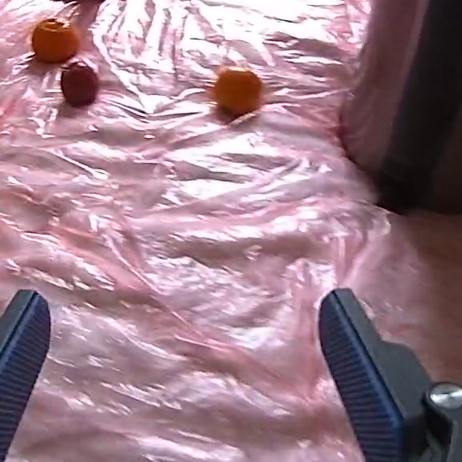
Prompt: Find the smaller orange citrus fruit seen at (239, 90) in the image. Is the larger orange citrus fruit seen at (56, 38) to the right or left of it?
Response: left

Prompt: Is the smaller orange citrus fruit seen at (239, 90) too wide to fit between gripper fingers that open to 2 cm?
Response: yes

